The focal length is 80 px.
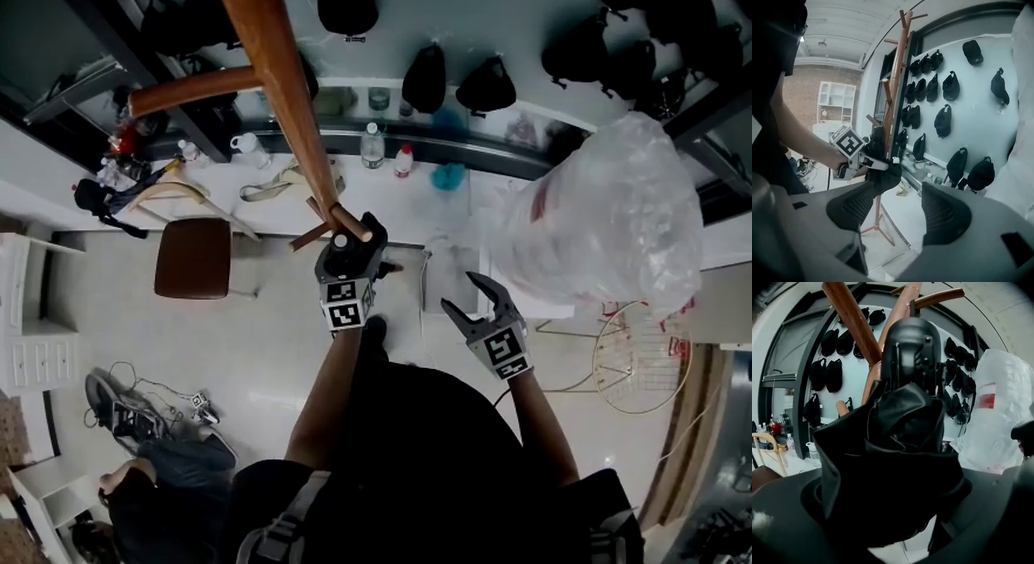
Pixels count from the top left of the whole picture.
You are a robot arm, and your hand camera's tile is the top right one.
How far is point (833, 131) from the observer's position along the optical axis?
2141 mm

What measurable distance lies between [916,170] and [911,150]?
0.327 meters

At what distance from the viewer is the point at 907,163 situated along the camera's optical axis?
1243 millimetres

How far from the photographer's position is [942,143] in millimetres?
657

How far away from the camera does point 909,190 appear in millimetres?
805

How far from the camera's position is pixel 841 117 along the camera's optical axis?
2.246 m

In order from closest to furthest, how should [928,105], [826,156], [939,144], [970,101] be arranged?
[826,156], [970,101], [939,144], [928,105]

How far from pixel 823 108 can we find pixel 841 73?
1203 mm

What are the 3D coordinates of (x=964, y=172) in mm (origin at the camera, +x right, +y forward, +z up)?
(542, 484, -242)

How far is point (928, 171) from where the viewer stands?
3.106ft

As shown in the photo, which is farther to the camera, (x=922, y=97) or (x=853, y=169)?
(x=922, y=97)

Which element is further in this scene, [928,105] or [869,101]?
[869,101]

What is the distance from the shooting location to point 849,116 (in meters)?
2.368

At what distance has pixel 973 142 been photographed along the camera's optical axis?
1.456ft

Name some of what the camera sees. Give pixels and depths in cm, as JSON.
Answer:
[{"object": "wall", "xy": [971, 122], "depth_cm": 44.9}]

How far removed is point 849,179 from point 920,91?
95.5 centimetres

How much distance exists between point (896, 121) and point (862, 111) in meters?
1.099

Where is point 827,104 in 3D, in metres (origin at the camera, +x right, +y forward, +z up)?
(-1.868, 1.943, 1.021)
